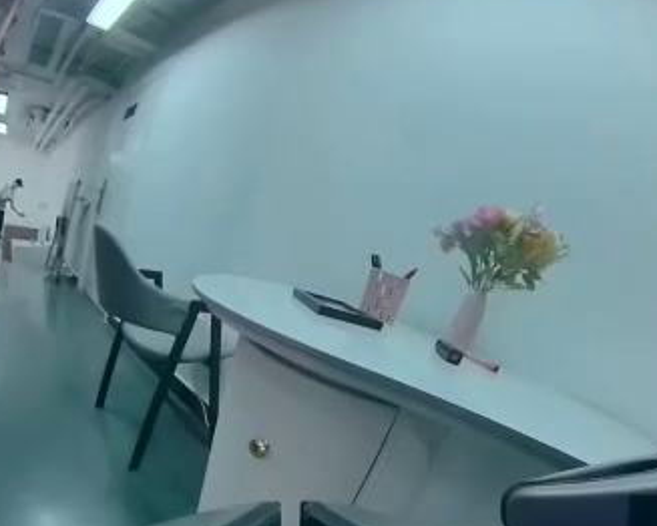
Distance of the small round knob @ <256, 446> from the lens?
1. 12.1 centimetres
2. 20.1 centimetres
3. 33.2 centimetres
3. 33.2 centimetres
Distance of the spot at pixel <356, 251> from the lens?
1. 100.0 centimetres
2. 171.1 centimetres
1. 100.0 centimetres
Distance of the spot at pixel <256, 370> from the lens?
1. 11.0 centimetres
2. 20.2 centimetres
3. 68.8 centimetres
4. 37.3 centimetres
4. 37.3 centimetres
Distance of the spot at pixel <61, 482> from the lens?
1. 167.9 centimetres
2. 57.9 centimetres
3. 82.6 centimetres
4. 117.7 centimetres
2. 57.9 centimetres
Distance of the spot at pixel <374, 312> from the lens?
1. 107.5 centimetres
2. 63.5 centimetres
2. 63.5 centimetres
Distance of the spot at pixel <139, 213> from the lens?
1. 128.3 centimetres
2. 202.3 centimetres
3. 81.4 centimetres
2. 202.3 centimetres
